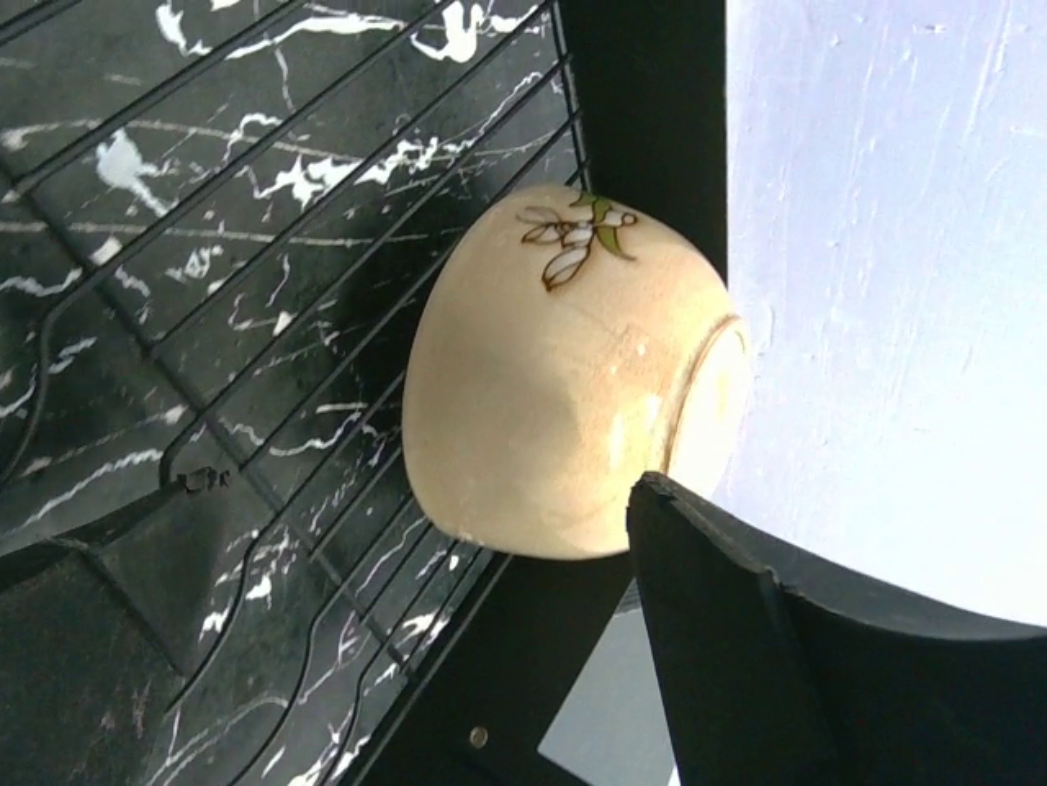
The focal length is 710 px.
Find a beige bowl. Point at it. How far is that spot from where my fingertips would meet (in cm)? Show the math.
Where the fingertips would meet: at (423, 484), depth ≈ 14.9 cm
Beige bowl: at (578, 372), depth ≈ 17.8 cm
Forward = object depth - fingertip depth = 17.8 - 14.9 = 2.9 cm
Right of the fingertips ≈ 3.7 cm
Down from the fingertips ≈ -2.5 cm
Straight-line distance = sqrt(forward^2 + right^2 + down^2) = sqrt(2.9^2 + 3.7^2 + (-2.5)^2) = 5.3 cm
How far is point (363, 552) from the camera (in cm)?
23.6
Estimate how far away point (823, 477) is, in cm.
42.3
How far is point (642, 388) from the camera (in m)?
0.18
